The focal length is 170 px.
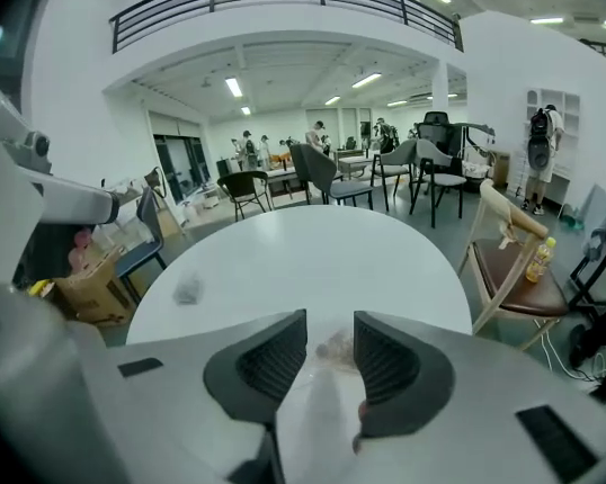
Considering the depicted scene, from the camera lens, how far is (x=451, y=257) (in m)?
1.043

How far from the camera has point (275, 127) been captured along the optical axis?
5.435 meters

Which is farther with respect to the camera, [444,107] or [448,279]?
[444,107]

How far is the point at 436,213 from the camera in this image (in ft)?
5.303

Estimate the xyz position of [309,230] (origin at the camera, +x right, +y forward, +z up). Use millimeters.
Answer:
(13, 373, 26)

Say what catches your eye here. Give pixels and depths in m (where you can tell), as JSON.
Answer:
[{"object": "cardboard box", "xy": [91, 280]}, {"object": "grey scrap", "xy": [187, 292], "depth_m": 0.275}]

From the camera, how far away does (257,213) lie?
2.527 meters

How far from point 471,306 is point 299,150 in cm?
193.6

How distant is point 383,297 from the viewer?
0.214 meters

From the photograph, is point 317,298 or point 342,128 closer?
point 317,298

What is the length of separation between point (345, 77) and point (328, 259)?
5.732 meters

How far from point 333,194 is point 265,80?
446.4 cm

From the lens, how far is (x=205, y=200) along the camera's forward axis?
14.703ft

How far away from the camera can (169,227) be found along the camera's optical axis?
2.562 m

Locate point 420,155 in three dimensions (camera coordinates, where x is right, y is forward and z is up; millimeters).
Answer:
(1170, 1336, 862)

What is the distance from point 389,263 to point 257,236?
0.281 metres

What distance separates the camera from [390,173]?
1718 millimetres

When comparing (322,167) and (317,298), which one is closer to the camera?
(317,298)
